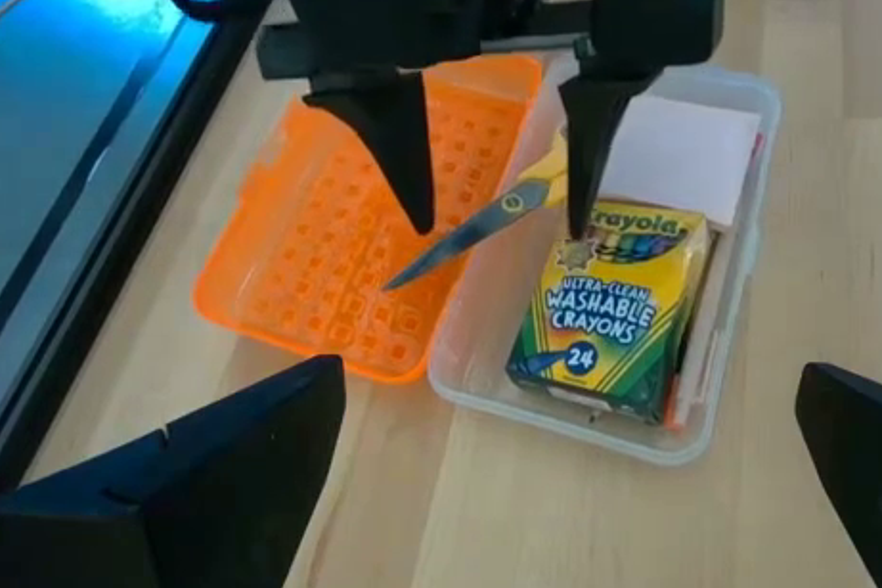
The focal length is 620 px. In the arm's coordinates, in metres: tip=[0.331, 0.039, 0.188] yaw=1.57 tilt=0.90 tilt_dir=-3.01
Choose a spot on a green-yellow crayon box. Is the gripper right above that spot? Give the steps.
Green-yellow crayon box: at (607, 307)
Where the gripper would land: (613, 550)
Offset right in the image ≈ 0.007 m
Offset up in the image ≈ 0.098 m
Image right, in the arm's axes = (cos(yaw), sin(yaw)) = (cos(1.57), sin(1.57)) = (0.001, 1.000)
Image up, in the arm's axes = (-sin(yaw), cos(yaw)) = (-1.000, 0.001)
Move = offset right × image right + offset up × image up = 0.007 × (0.001, 1.000) + 0.098 × (-1.000, 0.001) = (-0.098, 0.007) m
Target = tip + move = (0.331, 0.039) + (-0.098, 0.007) = (0.233, 0.046) m
Length of the move = √((-0.098)² + 0.007²) = 0.098 m
Lined up (within 0.02 m)? 0.098 ≥ 0.02, so no
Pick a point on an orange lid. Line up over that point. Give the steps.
Orange lid: at (322, 261)
Where the gripper would land: (613, 550)
Offset right in the image ≈ -0.157 m
Offset up in the image ≈ 0.160 m
Image right, in the arm's axes = (cos(yaw), sin(yaw)) = (cos(1.57), sin(1.57)) = (0.001, 1.000)
Image up, in the arm's axes = (-sin(yaw), cos(yaw)) = (-1.000, 0.001)
Move = offset right × image right + offset up × image up = -0.157 × (0.001, 1.000) + 0.160 × (-1.000, 0.001) = (-0.160, -0.157) m
Target = tip + move = (0.331, 0.039) + (-0.160, -0.157) = (0.171, -0.118) m
Length of the move = √((-0.160)² + (-0.157)²) = 0.224 m
Lined up to begin with (within 0.02 m)? 0.224 ≥ 0.02, so no
